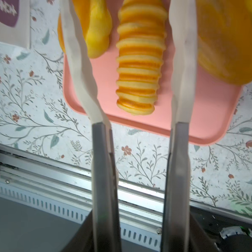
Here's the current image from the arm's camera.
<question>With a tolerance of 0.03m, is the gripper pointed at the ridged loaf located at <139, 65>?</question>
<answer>Nope</answer>
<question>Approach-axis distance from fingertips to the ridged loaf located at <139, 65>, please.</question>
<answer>5.0in</answer>
